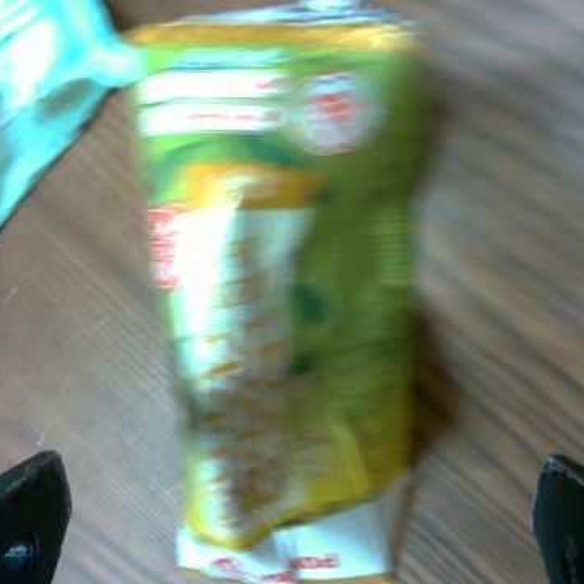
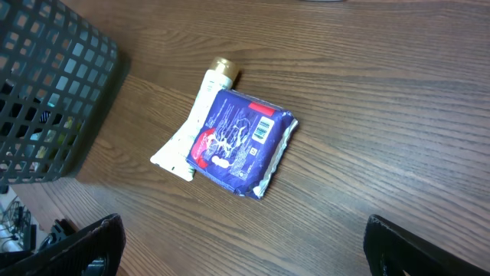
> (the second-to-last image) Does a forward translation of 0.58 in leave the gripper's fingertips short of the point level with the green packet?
yes
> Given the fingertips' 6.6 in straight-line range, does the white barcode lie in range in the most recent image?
no
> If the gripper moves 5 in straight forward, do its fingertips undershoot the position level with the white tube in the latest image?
yes
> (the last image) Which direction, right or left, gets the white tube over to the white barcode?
right
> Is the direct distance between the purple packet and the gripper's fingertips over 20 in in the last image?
no
